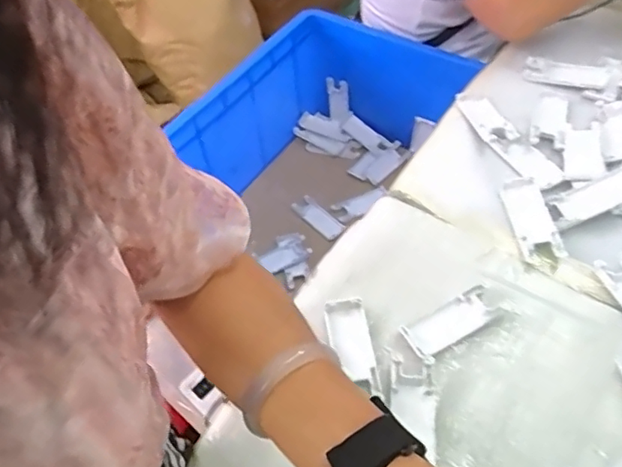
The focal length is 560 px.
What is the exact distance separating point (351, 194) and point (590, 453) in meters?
0.615

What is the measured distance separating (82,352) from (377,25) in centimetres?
88.0

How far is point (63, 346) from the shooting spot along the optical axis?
226 millimetres

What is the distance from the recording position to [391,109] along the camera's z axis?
3.319 ft

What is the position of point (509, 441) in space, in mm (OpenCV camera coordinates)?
(172, 179, 486)

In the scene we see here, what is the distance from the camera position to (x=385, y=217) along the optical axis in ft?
2.096

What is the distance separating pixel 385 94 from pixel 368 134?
0.095m

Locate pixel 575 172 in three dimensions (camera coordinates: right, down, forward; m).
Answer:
(0.302, -0.070, 0.640)

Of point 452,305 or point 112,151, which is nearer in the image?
point 112,151

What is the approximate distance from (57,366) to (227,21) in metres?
1.306

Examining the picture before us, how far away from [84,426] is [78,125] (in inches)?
4.99

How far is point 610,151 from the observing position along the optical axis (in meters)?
0.640

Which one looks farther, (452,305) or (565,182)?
(565,182)

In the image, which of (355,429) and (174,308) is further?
(174,308)

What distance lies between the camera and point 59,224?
0.219m

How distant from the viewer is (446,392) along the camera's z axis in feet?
1.679

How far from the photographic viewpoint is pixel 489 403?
507mm

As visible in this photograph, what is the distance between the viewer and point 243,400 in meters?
0.362

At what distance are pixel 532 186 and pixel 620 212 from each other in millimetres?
96

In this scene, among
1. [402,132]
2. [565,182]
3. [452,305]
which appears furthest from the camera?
[402,132]

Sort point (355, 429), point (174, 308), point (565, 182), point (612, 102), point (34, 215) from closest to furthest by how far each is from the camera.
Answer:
point (34, 215), point (355, 429), point (174, 308), point (565, 182), point (612, 102)

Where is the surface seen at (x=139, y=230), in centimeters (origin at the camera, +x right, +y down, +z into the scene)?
(-8.1, -0.2, 26.4)

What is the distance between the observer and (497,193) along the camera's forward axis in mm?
635
